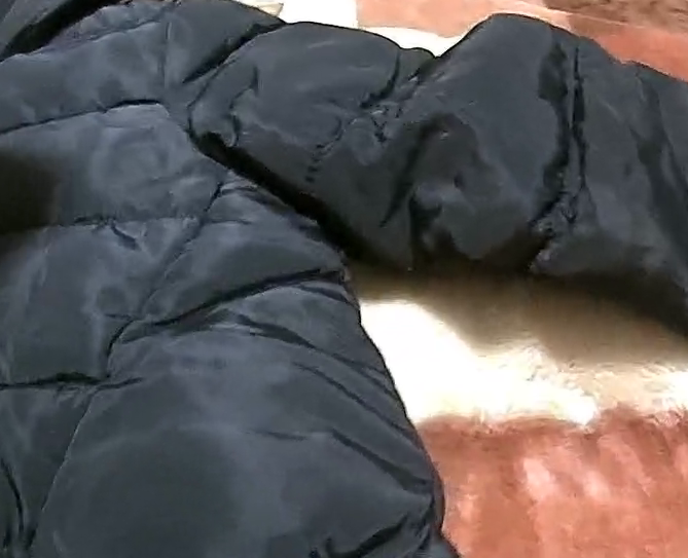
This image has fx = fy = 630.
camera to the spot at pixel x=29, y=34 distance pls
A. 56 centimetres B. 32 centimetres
B.
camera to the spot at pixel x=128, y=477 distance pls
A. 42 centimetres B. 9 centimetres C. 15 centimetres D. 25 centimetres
C.
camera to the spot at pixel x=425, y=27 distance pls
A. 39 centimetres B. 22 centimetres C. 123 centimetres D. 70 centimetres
A.
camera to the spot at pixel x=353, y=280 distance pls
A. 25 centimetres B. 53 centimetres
A.
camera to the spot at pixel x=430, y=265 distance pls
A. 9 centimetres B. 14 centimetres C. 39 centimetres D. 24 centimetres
D.
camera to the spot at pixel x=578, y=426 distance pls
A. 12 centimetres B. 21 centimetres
B.
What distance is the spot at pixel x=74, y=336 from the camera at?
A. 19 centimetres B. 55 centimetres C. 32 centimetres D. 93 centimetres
A.
